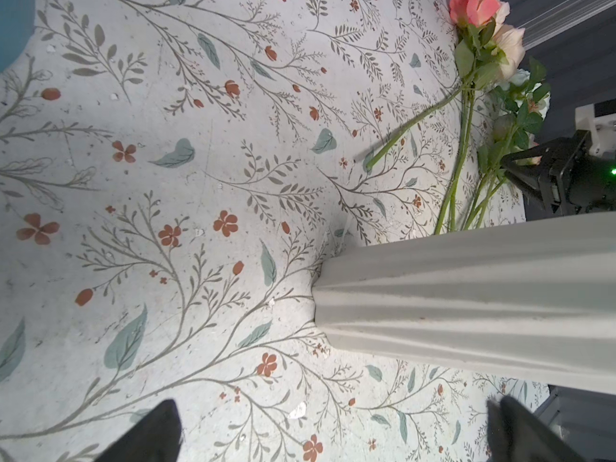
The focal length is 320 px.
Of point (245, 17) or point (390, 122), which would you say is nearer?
point (245, 17)

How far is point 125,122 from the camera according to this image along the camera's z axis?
194 mm

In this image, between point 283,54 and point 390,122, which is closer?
point 283,54

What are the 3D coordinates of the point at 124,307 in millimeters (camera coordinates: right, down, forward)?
(-98, 38, 180)

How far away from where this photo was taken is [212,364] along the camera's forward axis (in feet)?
0.668

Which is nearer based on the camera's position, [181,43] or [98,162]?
[98,162]

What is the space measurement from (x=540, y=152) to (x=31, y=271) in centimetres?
51.4

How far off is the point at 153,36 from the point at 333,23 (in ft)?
0.602

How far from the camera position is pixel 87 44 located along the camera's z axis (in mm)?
188

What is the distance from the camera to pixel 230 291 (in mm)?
218

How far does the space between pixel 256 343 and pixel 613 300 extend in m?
0.195

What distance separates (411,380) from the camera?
32.3 cm

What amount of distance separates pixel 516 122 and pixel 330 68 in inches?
15.86

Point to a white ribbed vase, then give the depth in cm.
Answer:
[520, 303], 13.7 cm

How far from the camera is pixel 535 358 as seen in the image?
0.137m

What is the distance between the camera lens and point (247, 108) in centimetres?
24.5

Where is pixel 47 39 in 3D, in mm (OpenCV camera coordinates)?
(-132, -91, 177)

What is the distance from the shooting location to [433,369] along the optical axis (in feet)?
1.153
